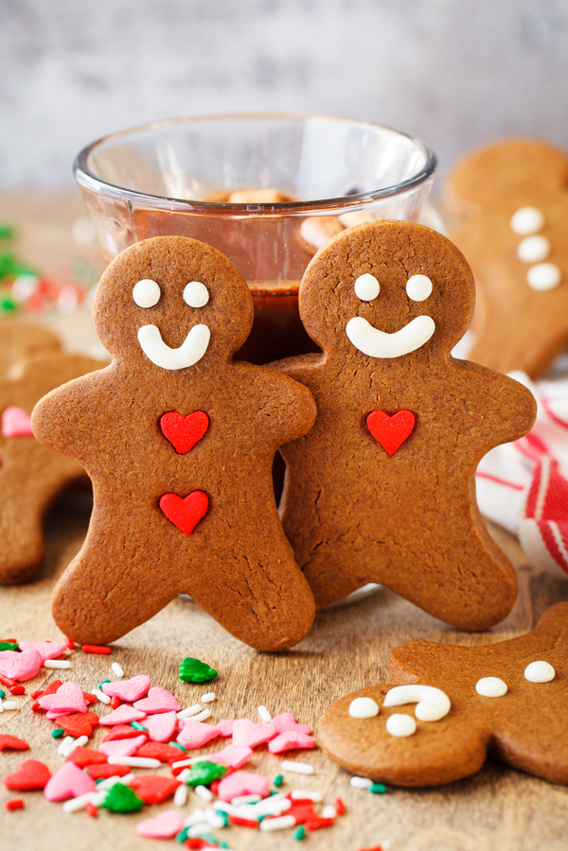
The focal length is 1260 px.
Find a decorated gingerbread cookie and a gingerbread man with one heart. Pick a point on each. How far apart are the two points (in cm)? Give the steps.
Decorated gingerbread cookie: pixel (178, 455), depth ≈ 30.5 cm
Gingerbread man with one heart: pixel (397, 428), depth ≈ 30.9 cm
Difference across the image ≈ 5.4 cm
Depth difference = 30.9 − 30.5 = 0.4 cm
Total distance = √(difference across the image² + depth difference²) = √(5.4² + 0.4²) = 5.4 cm
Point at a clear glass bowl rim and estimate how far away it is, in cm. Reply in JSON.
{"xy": [246, 209], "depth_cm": 30.2}
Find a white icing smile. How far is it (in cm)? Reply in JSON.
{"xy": [389, 340], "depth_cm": 30.0}
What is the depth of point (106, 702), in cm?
29.7
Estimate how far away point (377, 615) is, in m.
0.335
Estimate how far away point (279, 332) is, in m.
0.319
